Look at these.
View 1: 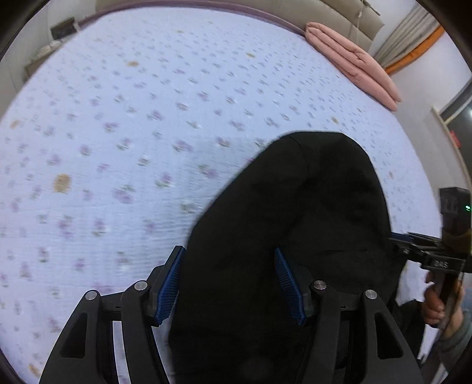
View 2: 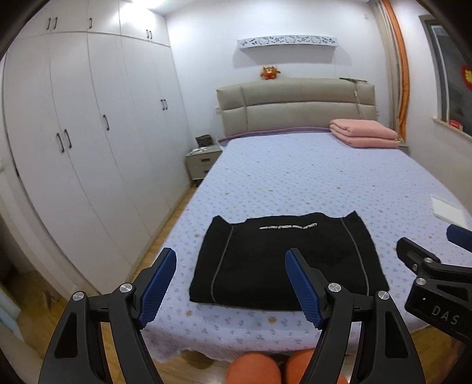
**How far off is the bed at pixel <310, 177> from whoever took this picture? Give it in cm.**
95.9

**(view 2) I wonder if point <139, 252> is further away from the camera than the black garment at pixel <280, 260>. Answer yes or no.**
yes

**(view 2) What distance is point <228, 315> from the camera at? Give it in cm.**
41.2

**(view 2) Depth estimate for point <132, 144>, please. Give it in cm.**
130.2

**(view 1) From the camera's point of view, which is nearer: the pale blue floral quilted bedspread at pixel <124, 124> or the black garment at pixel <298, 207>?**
black garment

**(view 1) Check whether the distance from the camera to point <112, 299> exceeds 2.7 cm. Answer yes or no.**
yes

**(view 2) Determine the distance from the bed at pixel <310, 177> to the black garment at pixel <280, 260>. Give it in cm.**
63.0

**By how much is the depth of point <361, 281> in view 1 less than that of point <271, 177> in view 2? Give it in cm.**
90.5

